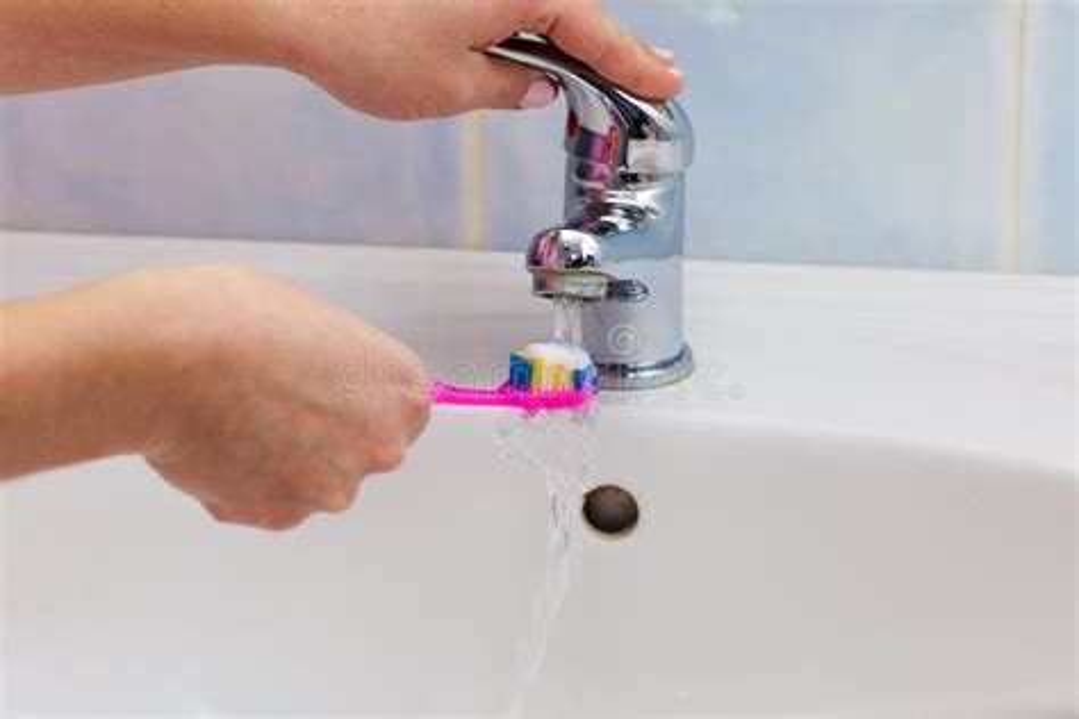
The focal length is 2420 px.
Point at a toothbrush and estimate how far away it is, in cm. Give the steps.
Pixel: (531, 383)
Opposite edges: (431, 399), (595, 369)
Size in pixels = √((595 − 431)² + (399 − 369)²) = 167 px
Real size ≈ 6.2 cm
Distance = focal length × real size / size in pixels = 2420 × 6.2 / 167 = 89.8 cm
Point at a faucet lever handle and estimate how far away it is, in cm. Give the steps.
Pixel: (608, 114)
Opposite edges: (504, 42), (686, 167)
Size in pixels = √((686 − 504)² + (167 − 42)²) = 221 px
Real size ≈ 8.2 cm
Distance = focal length × real size / size in pixels = 2420 × 8.2 / 221 = 89.8 cm
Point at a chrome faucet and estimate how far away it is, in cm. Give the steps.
Pixel: (618, 221)
Opposite edges: (586, 67), (645, 385)
Size in pixels = √((645 − 586)² + (385 − 67)²) = 323 px
Real size ≈ 12.2 cm
Distance = focal length × real size / size in pixels = 2420 × 12.2 / 323 = 91.4 cm
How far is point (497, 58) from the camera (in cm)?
91.0
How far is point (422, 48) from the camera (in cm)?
89.9
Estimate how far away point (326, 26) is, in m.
0.903
